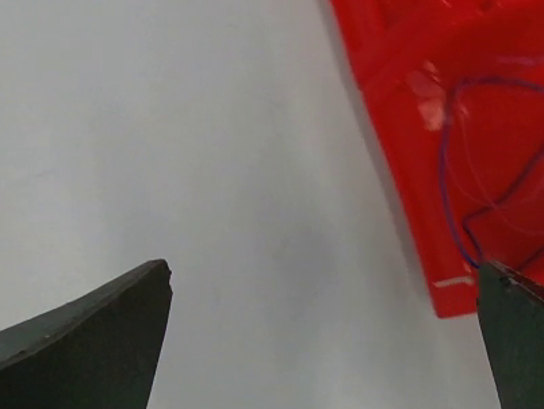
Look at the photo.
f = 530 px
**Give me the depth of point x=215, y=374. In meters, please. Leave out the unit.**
0.282

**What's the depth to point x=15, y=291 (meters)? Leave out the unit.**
0.319

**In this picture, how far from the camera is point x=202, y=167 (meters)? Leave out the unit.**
0.307

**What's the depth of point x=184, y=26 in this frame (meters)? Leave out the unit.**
0.328

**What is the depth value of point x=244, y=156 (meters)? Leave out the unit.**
0.302

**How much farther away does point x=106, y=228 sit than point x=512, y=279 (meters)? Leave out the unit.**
0.192

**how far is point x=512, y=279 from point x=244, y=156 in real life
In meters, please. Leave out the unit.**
0.200

